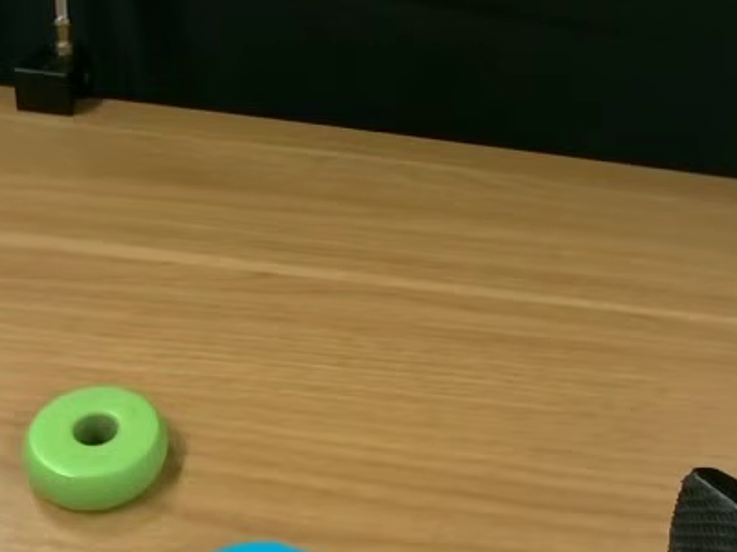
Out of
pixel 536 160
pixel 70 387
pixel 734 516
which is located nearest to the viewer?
pixel 734 516

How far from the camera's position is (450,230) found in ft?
1.601

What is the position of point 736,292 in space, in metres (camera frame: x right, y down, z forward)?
(0.239, 0.011, 0.477)

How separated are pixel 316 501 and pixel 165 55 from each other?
0.527 meters

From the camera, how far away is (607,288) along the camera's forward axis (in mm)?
456

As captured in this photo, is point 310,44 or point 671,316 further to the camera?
point 310,44

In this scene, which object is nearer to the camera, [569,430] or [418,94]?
[569,430]

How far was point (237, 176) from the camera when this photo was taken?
507 mm

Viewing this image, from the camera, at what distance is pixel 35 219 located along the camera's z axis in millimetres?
420

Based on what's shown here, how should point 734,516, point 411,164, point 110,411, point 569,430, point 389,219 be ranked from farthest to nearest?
1. point 411,164
2. point 389,219
3. point 569,430
4. point 110,411
5. point 734,516

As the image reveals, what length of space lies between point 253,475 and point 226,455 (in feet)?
0.050

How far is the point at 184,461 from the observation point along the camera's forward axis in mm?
289

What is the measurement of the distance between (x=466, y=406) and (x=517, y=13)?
44.4cm

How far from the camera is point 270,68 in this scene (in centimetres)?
68.1

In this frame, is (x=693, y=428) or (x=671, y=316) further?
(x=671, y=316)

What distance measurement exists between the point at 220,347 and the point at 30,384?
3.50 inches

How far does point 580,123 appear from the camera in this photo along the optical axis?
2.331ft

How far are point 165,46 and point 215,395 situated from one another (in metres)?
0.462

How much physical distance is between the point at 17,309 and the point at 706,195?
53.2 cm

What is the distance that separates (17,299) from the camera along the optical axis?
356 mm

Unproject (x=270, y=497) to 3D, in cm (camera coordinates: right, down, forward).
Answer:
(-3.9, 8.7, 28.1)

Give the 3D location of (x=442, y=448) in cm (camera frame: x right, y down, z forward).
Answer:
(3.2, 7.6, 31.9)

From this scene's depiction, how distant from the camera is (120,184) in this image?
470mm
